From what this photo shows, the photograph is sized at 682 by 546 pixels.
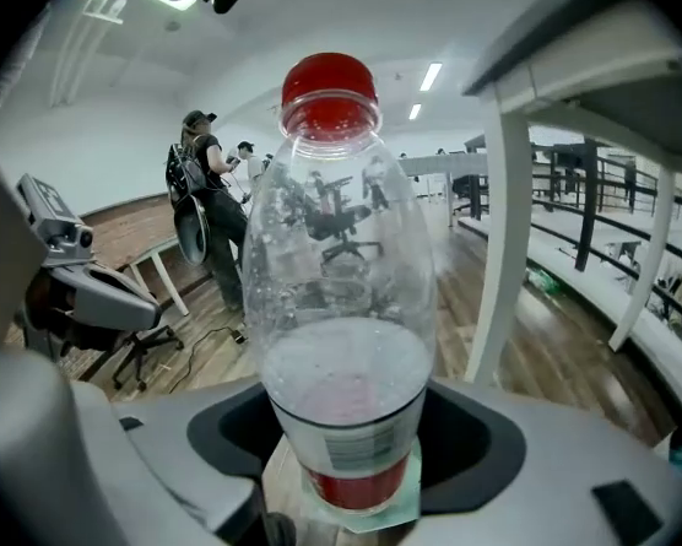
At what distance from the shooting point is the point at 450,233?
5.697ft

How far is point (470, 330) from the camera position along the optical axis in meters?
0.621

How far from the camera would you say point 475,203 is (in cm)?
166.4

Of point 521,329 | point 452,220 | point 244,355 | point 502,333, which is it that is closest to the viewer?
point 502,333

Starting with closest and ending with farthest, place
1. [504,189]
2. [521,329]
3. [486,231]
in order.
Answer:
[504,189], [521,329], [486,231]

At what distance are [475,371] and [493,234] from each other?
0.318 m

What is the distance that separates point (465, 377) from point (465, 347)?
0.656 feet

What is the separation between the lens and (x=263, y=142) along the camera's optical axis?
3.833 meters

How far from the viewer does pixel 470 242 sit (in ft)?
4.656

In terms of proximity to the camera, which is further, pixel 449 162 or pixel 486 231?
pixel 486 231

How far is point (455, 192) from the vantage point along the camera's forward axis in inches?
91.93

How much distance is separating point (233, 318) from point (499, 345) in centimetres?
147.8

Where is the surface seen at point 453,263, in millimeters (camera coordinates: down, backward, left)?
(-75, -1160, -774)

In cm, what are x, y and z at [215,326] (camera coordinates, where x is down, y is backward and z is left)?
(38.1, -119.2, 92.1)

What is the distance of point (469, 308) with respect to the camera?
2.400 feet

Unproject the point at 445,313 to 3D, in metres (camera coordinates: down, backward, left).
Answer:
(0.181, -0.756, -0.474)

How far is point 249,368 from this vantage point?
74.9cm

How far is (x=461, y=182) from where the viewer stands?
2171 millimetres

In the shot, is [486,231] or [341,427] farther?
[486,231]

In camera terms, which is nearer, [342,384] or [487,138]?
[342,384]

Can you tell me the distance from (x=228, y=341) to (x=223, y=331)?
0.159 meters

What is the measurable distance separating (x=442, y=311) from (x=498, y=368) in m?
0.365

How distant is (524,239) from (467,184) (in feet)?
8.643
